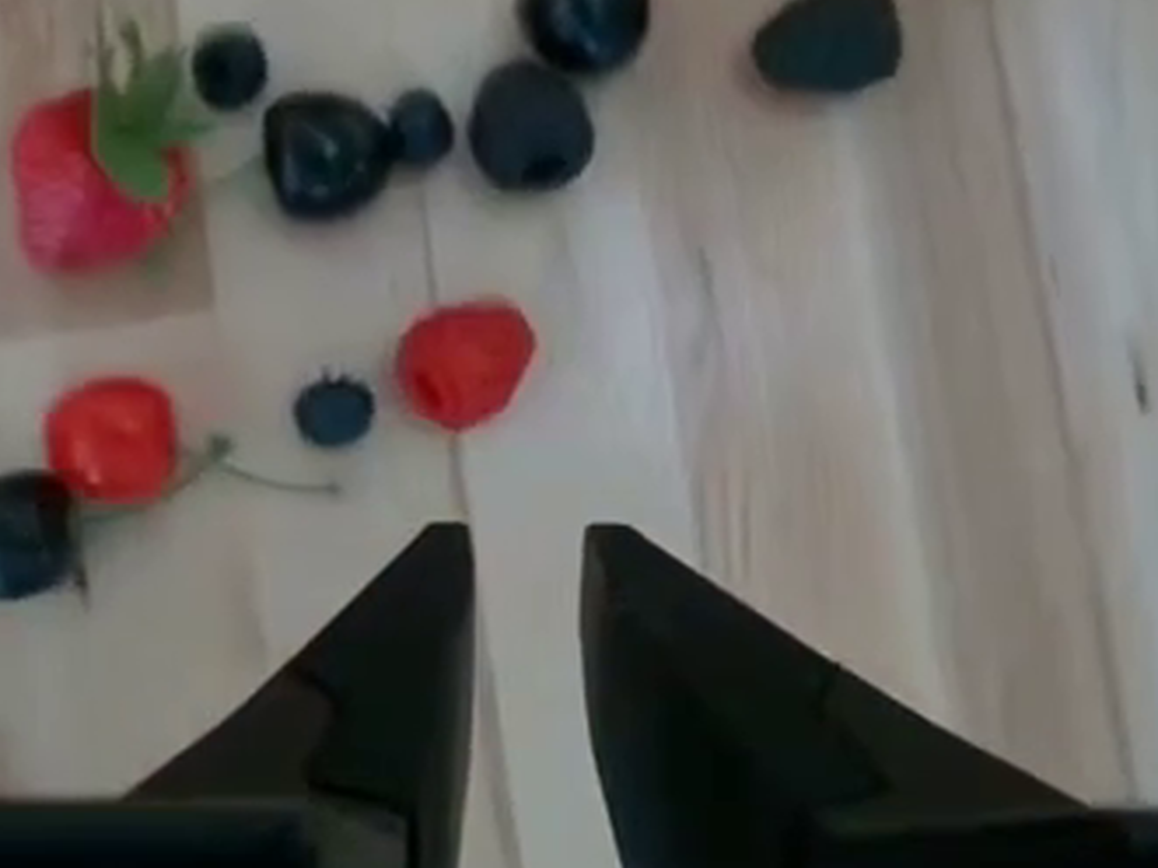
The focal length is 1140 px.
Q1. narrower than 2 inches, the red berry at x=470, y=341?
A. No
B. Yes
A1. B

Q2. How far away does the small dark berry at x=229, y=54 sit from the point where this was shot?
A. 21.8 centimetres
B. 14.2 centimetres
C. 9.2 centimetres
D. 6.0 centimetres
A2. A

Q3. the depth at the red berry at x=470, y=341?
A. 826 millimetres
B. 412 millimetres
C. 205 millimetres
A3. C

